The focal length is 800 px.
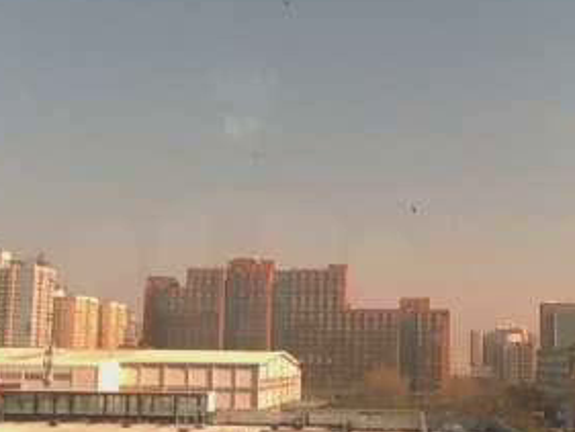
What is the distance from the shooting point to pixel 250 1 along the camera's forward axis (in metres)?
0.52

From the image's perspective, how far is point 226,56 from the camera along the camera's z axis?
0.52 meters

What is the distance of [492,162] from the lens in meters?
0.50

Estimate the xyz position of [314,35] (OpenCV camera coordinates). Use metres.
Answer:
(0.018, -0.112, 0.514)

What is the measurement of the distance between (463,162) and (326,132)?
0.290ft

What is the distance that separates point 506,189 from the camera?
0.49 m

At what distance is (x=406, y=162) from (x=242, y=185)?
0.10 meters

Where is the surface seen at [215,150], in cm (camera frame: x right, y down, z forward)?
(-4.4, -4.1, 52.2)

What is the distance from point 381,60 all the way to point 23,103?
228 millimetres

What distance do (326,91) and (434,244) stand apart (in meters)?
0.12

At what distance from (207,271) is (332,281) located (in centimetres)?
8.0

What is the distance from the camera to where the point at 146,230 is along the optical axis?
52.8 cm

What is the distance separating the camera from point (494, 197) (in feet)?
1.63

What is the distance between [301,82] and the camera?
20.28 inches

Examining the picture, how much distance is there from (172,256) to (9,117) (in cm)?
13.6

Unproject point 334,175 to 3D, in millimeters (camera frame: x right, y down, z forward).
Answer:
(31, -25, 512)

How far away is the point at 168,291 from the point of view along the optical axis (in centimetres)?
52.4

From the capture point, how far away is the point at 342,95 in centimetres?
51.1
